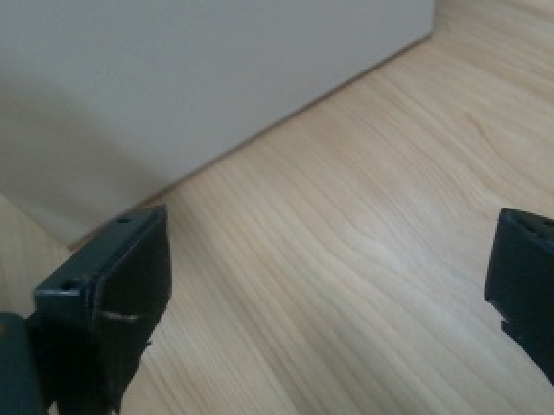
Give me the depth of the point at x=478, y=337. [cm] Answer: roughly 17.1 cm
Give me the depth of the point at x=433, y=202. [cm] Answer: roughly 21.4 cm
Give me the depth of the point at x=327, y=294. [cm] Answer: roughly 19.7 cm
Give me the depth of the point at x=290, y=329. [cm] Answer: roughly 19.1 cm
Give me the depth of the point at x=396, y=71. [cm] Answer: roughly 28.2 cm
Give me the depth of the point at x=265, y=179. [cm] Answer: roughly 24.9 cm
